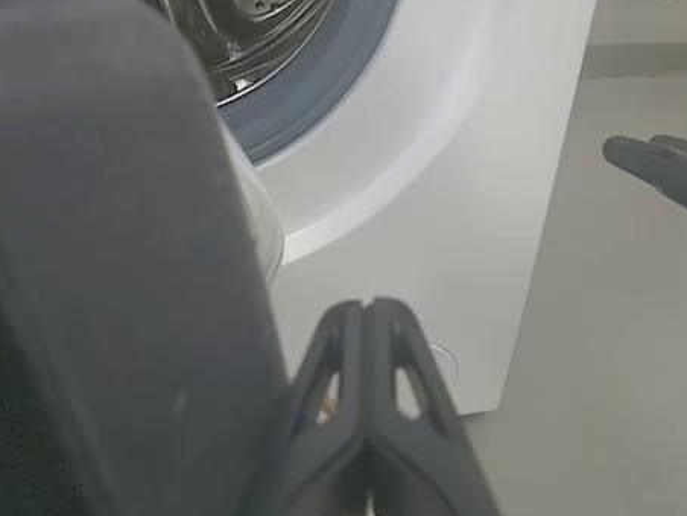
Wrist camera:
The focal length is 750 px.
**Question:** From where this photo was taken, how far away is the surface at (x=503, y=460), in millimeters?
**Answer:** 709

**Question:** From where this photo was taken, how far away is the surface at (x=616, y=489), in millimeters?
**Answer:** 689

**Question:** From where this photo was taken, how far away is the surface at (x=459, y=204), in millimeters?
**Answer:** 539

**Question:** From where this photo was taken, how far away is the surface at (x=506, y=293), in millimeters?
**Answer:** 604

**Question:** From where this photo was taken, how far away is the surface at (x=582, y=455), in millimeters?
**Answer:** 717

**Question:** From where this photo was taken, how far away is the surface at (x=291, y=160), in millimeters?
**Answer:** 508

